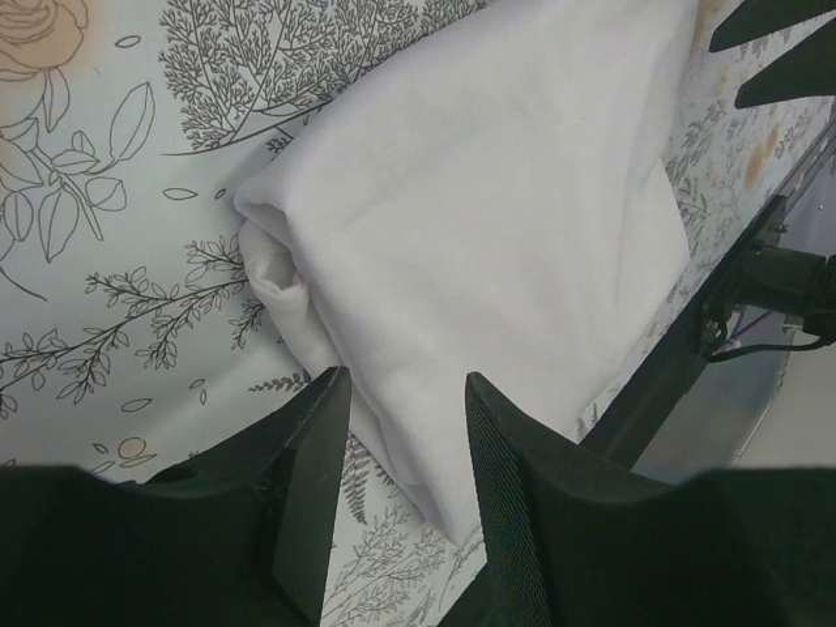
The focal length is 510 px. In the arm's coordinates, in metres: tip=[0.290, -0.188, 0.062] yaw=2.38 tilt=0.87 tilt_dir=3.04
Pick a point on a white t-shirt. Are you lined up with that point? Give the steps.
White t-shirt: pixel (497, 196)
Where the gripper would land if lowered vertically: (343, 348)
Error right in the image ≈ 0.069 m
Error up in the image ≈ 0.042 m
Image right, in the arm's axes = (cos(yaw), sin(yaw)) = (cos(2.38), sin(2.38)) = (-0.724, 0.690)
Image up, in the arm's axes = (-sin(yaw), cos(yaw)) = (-0.690, -0.724)
Move = error right · image right + error up · image up = 0.069 · (-0.724, 0.690) + 0.042 · (-0.690, -0.724) = (-0.079, 0.017) m
Target = tip + move = (0.290, -0.188) + (-0.079, 0.017) = (0.211, -0.171) m
Length of the move = √((-0.079)² + 0.017²) = 0.081 m
Lined up (within 0.02 m)? 0.081 ≥ 0.02, so no
